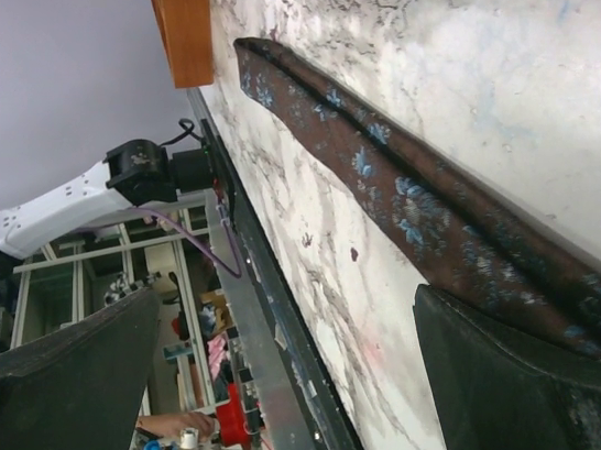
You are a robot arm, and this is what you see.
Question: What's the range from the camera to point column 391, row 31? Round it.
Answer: 0.15 metres

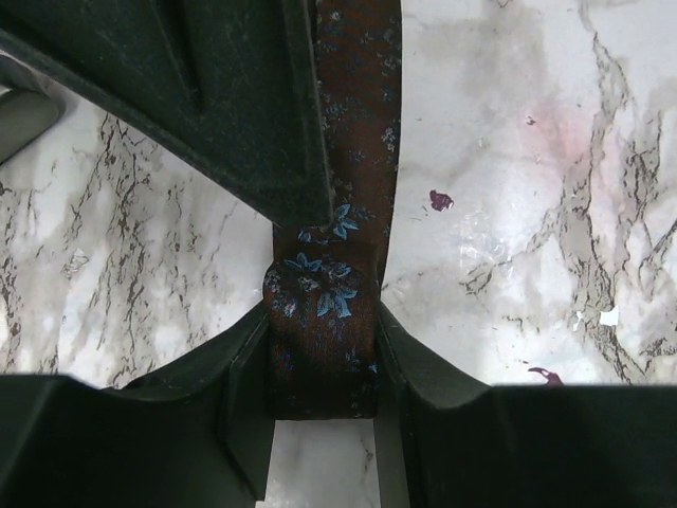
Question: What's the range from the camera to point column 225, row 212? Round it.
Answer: 0.16 metres

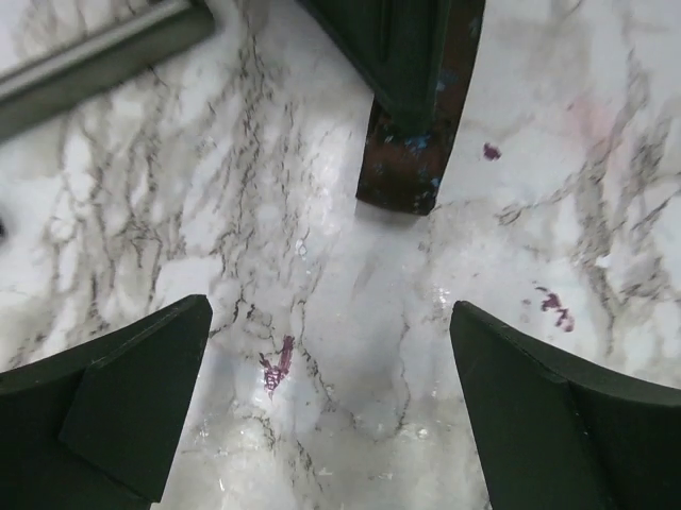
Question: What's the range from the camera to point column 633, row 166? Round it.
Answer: 0.21 metres

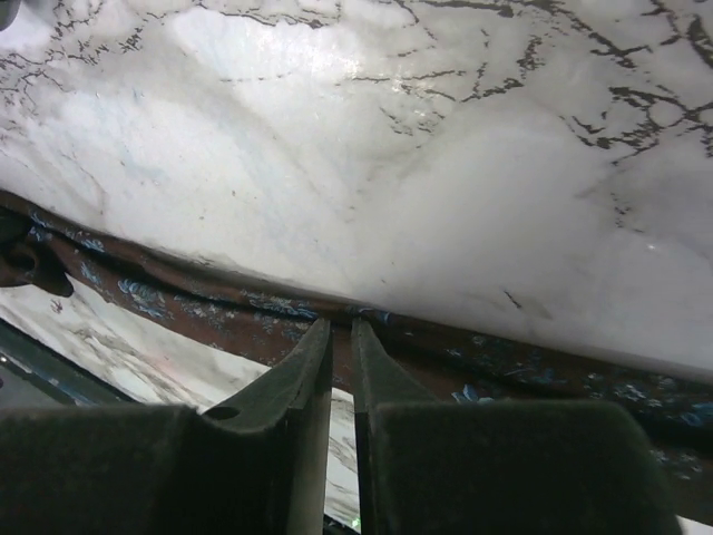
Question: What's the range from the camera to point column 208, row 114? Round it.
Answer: 0.13 metres

